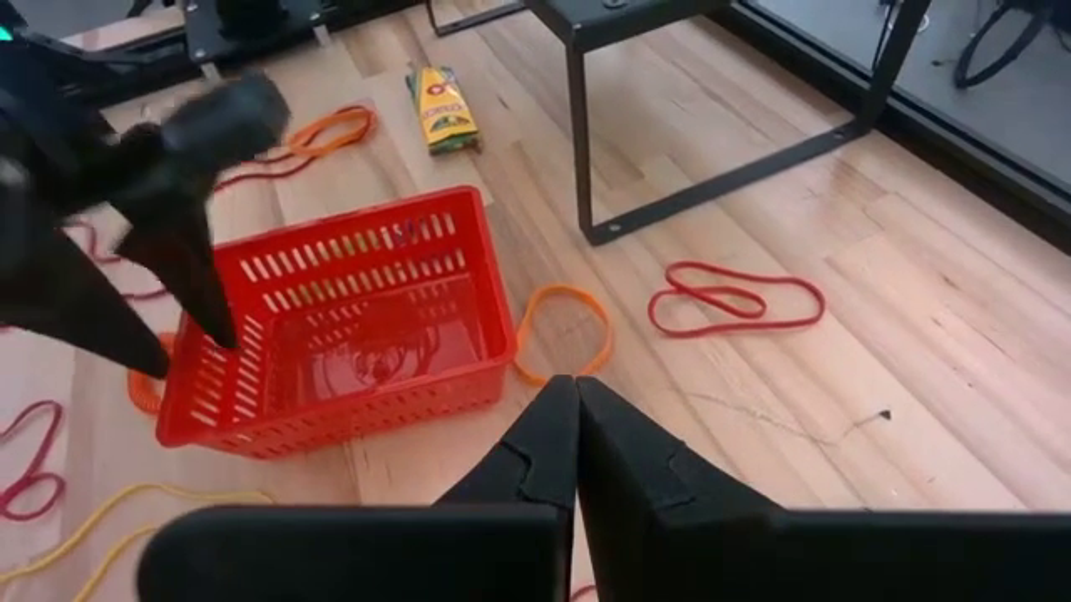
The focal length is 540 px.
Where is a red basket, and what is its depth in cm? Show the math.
Location: (377, 341)
Opposite edges: (296, 225), (348, 437)
Size in pixels = sqrt((348 - 296)^2 + (437 - 225)^2) = 218 px
Actual size ≈ 11.0 cm
Distance = focal length * actual size / size in pixels = 540 * 11.0 / 218 = 27.2 cm
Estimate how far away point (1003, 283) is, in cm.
28.4
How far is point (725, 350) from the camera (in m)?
0.278
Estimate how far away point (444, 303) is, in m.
0.312
